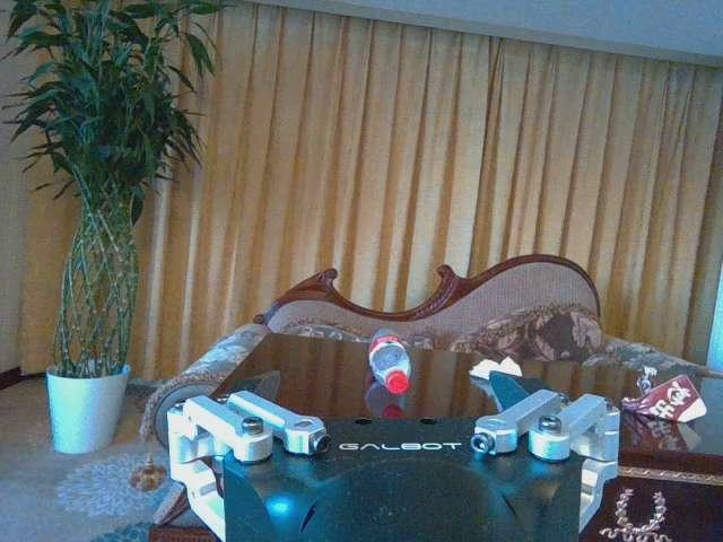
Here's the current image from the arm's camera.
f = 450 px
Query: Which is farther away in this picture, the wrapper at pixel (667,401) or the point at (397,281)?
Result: point at (397,281)
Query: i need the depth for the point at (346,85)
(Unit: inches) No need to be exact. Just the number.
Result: 104
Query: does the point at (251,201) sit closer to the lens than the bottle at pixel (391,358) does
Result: No
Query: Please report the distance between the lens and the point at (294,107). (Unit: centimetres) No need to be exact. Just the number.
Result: 263
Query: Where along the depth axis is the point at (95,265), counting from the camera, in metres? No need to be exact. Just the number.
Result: 2.00
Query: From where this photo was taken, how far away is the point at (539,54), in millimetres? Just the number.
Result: 2708
